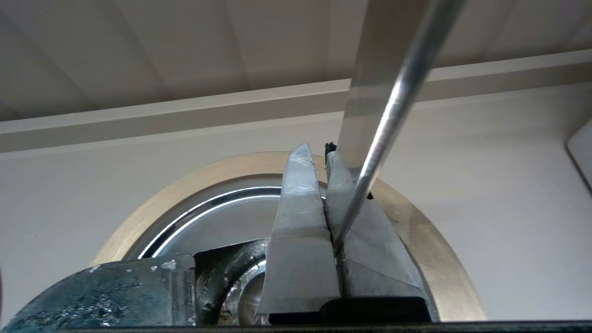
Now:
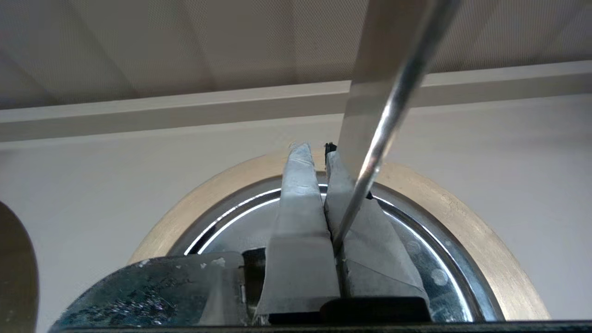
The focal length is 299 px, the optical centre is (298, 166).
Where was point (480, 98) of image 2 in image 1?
[437, 96]
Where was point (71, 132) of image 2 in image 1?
[37, 144]
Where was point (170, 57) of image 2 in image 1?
[125, 69]
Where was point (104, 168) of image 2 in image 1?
[68, 178]
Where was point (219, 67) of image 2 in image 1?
[175, 77]
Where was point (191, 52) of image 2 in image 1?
[144, 64]
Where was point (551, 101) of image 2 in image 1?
[507, 97]
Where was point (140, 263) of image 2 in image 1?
[91, 269]
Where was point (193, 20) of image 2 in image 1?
[140, 34]
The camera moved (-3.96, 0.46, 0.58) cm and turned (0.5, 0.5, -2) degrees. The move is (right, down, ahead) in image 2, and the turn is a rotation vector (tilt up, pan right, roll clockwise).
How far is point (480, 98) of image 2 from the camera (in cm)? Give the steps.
In image 1: (437, 96)
Lens distortion: small
Without the rotation = (437, 96) rotated by (-0.5, -0.5, 2) degrees = (436, 104)
Shift in x = 436 - 480 = -44 px
Pixels from centre = 436 - 298 = 138 px
Depth = (focal length * move right - pixels from centre * move ahead) / shift = (299 * (-3.96) - 138 * 0.58) / (-44) = (-1184.04 - 80.04) / (-44) = -1264.08 / (-44) = 28.7 cm
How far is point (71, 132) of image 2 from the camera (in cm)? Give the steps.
In image 1: (37, 144)
Lens distortion: small
Without the rotation = (37, 144) rotated by (-0.5, -0.5, 2) degrees = (33, 137)
Shift in x = 33 - 71 = -38 px
Pixels from centre = 33 - 298 = -265 px
Depth = (focal length * move right - pixels from centre * move ahead) / shift = (299 * (-3.96) - (-265) * 0.58) / (-38) = (-1184.04 - (-153.7)) / (-38) = -1030.34 / (-38) = 27.1 cm
